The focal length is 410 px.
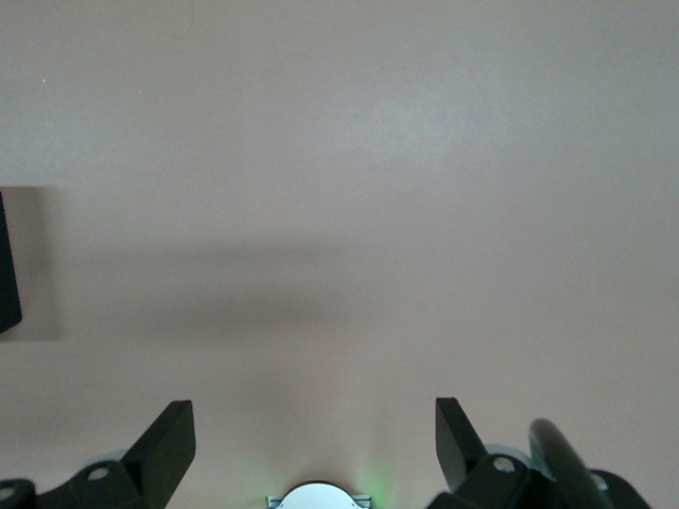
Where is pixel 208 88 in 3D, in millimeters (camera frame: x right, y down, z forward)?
(-197, -247, 602)

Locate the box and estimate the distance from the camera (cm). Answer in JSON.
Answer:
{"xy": [6, 278], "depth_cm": 63.6}

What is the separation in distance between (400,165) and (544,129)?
0.219 meters

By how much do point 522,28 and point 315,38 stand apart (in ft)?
0.968

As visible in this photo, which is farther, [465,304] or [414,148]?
[465,304]

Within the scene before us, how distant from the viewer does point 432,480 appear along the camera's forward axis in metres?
0.725

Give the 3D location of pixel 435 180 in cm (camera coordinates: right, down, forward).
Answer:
(14.1, -11.4, 62.2)

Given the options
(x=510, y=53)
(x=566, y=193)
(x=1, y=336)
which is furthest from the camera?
(x=1, y=336)

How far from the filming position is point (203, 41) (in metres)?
0.589

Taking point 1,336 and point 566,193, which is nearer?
point 566,193

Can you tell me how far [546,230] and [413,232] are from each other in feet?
0.681

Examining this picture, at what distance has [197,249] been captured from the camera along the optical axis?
0.649 meters

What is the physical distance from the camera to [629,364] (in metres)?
0.675

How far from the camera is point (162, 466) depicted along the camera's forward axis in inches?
4.85

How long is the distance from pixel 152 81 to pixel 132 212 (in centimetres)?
20.0

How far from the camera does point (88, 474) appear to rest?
10.2 cm

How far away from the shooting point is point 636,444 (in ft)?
2.309

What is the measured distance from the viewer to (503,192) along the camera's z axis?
624 millimetres
